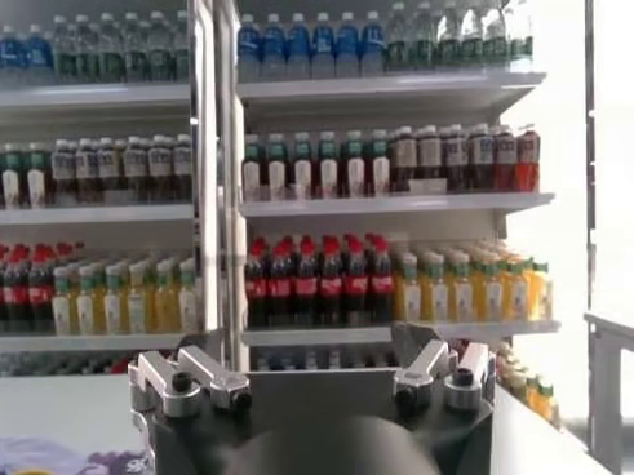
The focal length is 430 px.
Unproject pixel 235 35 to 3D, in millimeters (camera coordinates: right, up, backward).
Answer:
(-227, 559, -1179)

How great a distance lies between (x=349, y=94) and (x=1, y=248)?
3.886 ft

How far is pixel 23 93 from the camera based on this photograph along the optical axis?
46.61 inches

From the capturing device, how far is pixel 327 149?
1218 millimetres

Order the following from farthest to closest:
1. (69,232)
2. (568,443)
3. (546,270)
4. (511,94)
(69,232) > (511,94) > (546,270) > (568,443)

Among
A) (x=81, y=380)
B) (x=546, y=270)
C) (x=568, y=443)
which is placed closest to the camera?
(x=568, y=443)

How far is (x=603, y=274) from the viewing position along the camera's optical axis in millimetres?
1131

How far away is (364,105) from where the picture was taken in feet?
4.47

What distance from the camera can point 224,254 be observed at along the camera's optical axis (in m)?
1.12

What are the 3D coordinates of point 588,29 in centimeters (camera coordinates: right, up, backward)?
(67.1, 51.6, -109.1)

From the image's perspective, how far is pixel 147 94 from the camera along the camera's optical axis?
1191mm

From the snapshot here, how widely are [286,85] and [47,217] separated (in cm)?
76.8

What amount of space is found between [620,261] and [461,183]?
0.80 meters

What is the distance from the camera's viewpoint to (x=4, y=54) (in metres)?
1.20

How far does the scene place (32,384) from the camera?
62.8cm

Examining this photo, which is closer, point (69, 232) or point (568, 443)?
point (568, 443)

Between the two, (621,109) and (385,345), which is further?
(621,109)

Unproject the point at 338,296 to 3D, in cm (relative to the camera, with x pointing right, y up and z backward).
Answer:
(5.9, -16.3, -119.0)

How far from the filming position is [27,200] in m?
1.21

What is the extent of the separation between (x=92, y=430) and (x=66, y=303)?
0.81 m

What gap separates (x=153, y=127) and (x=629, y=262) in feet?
5.79

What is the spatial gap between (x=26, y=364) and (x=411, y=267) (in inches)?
48.67

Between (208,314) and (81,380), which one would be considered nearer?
(81,380)
